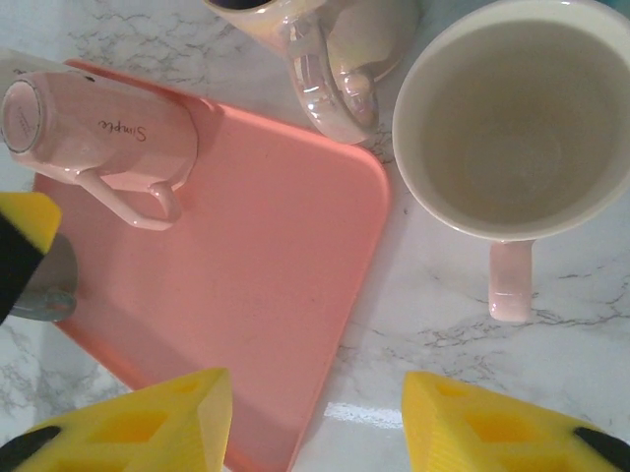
Operator: How far back from the lens is the marble table seen at <551, 344>? [inches]
Robot: Roughly 8.4 inches
Operator: How far off is the upright cream mug seen at <512, 118> from whoever took this picture? [inches]
Robot: Roughly 8.3 inches
Operator: What distance is the spot at <437, 51> from the camera at? [inches]
Robot: Roughly 5.5 inches
Operator: I'd like the distance from the camera to the spot at <254, 113>. [inches]
Robot: Roughly 11.3 inches
